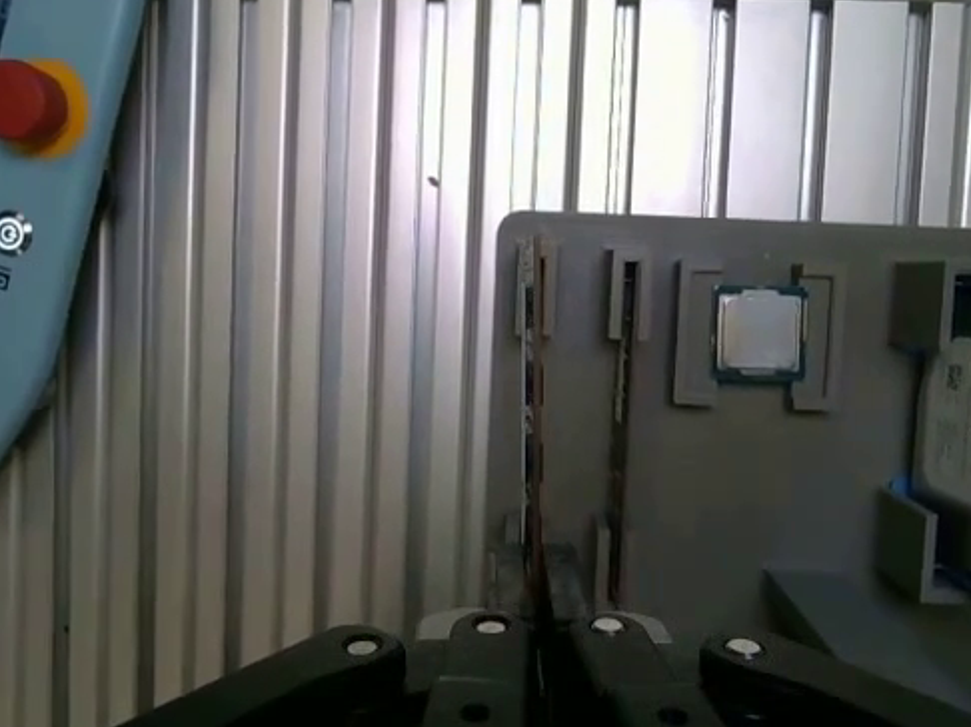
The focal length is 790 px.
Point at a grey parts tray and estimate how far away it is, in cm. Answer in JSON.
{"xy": [754, 478], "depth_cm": 32.3}
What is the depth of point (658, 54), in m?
0.32
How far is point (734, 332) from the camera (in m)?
0.31
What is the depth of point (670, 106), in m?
0.32
